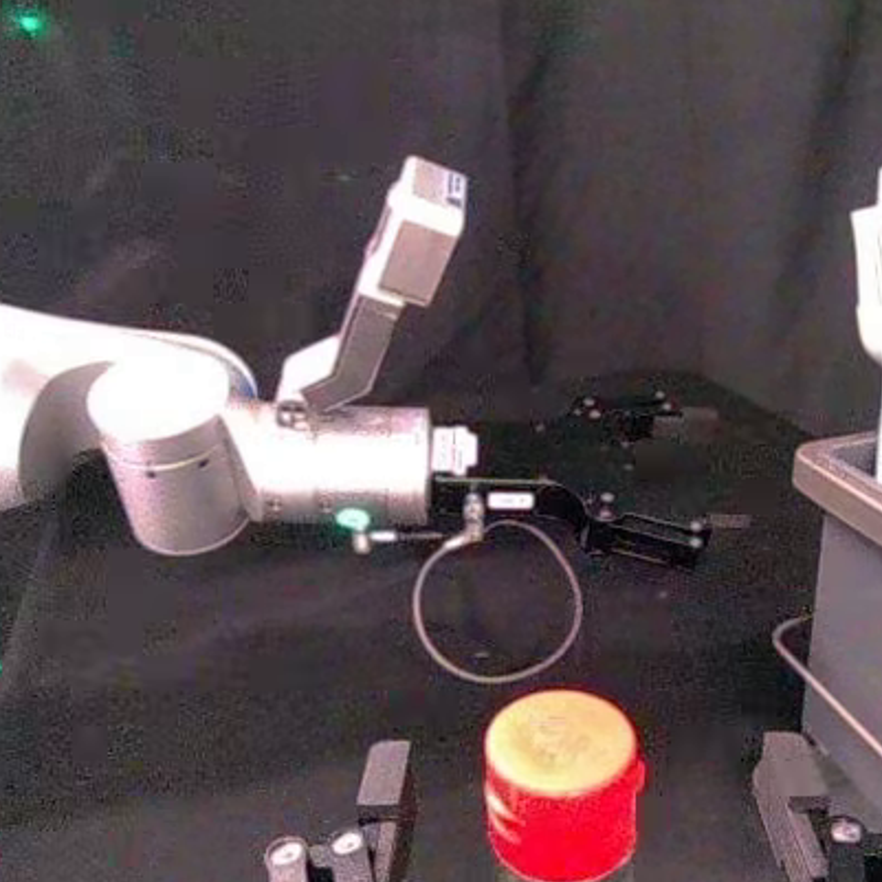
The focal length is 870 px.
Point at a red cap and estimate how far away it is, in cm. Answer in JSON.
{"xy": [566, 773], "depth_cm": 15.7}
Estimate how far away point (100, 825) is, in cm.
36.5
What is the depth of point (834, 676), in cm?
32.4
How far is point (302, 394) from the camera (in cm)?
37.9
